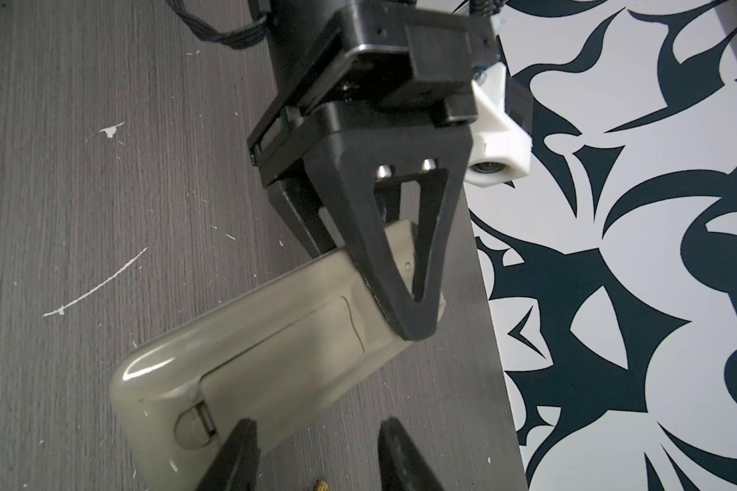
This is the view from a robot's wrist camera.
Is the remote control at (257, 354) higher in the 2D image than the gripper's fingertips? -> Yes.
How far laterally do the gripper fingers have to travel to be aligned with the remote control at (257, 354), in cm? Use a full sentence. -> The left-right offset of the remote control at (257, 354) with respect to the end effector is 1.9 centimetres to the left.
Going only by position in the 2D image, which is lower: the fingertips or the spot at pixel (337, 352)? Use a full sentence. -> The fingertips are lower in the 2D image.
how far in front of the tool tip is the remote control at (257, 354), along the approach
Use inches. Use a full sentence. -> Along the tool axis, the remote control at (257, 354) sits beyond the tool tip by 0.8 inches.
